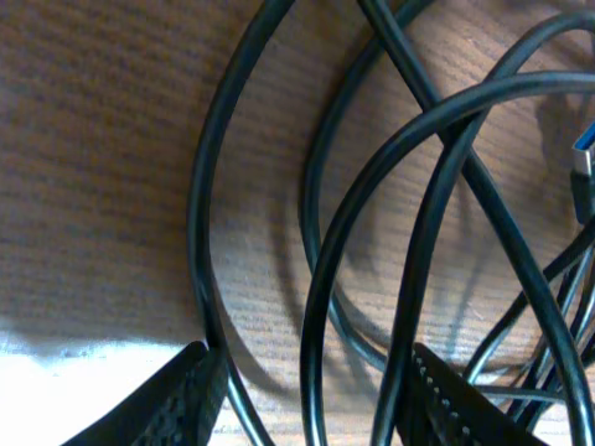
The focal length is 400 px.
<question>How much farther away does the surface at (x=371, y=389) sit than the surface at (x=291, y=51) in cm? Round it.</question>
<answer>5 cm behind.</answer>
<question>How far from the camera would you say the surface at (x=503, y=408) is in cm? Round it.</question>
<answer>Roughly 17 cm.</answer>
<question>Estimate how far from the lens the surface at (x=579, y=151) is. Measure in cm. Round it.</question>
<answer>About 13 cm.</answer>
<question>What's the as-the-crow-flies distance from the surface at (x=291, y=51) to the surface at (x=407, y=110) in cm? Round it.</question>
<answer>About 4 cm.</answer>
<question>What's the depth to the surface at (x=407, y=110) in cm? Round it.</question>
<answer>That's 10 cm.</answer>
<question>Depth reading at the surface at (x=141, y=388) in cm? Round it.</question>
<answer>Looks like 7 cm.</answer>
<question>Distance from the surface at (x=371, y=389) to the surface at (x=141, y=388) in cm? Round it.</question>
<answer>Around 9 cm.</answer>
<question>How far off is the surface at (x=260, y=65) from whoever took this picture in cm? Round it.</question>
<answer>About 9 cm from the camera.</answer>
